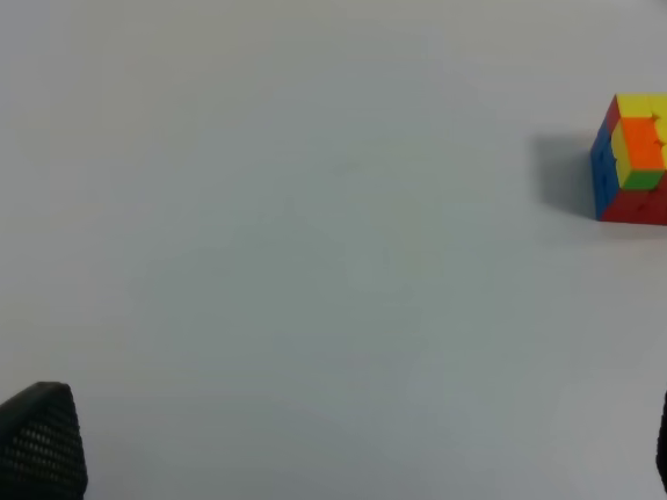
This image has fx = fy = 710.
### Still short of the cube near (654, 149) after the jaws advance 20 cm straight ahead?
yes

### Sideways distance, fingertips to the cube near (654, 149)?
right by 16.5 cm

